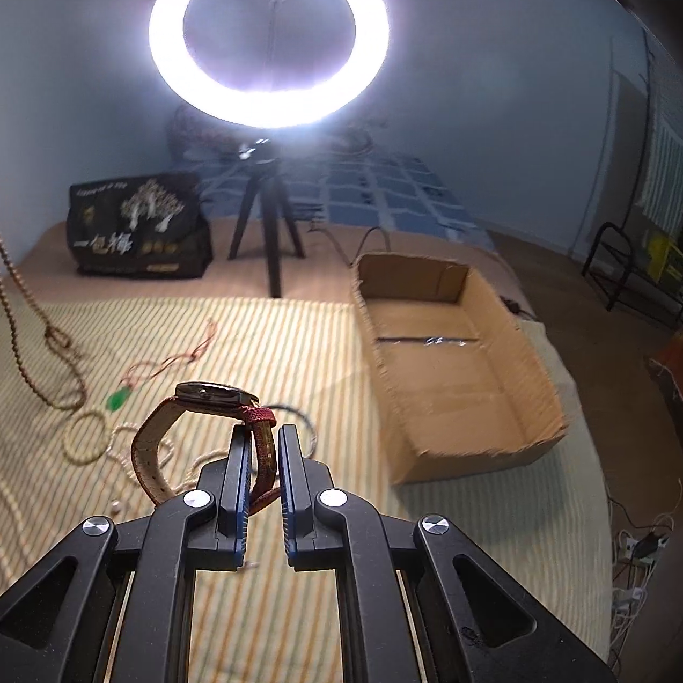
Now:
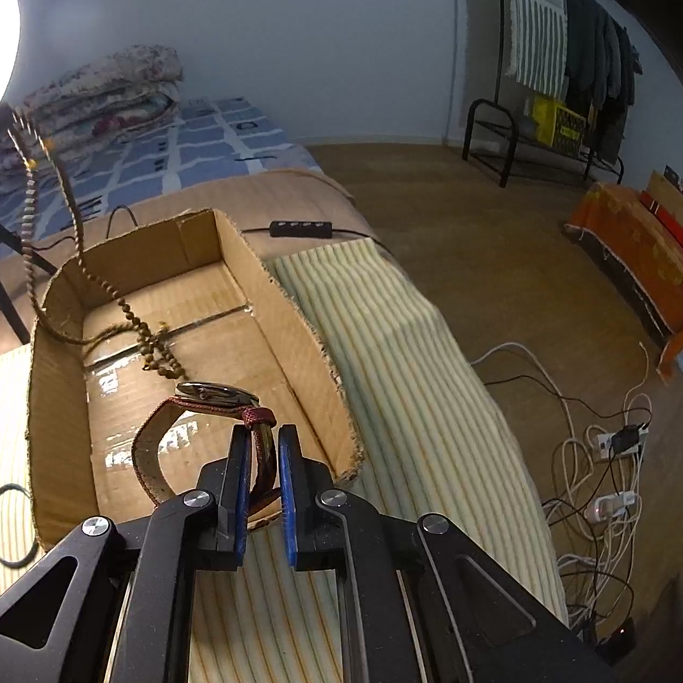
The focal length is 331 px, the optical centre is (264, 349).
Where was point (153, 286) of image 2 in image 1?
[409, 300]
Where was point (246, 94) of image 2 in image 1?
[421, 156]
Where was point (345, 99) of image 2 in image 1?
[500, 189]
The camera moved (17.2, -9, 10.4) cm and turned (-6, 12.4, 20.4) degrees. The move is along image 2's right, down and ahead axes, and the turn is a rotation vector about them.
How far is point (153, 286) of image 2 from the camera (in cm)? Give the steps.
Same point in image 1: (409, 300)
Lens distortion: too large to triangulate
Estimated depth ≈ 31.4 cm
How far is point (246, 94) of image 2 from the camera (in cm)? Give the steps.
Same point in image 1: (421, 156)
Lens distortion: too large to triangulate
Estimated depth ≈ 115.8 cm
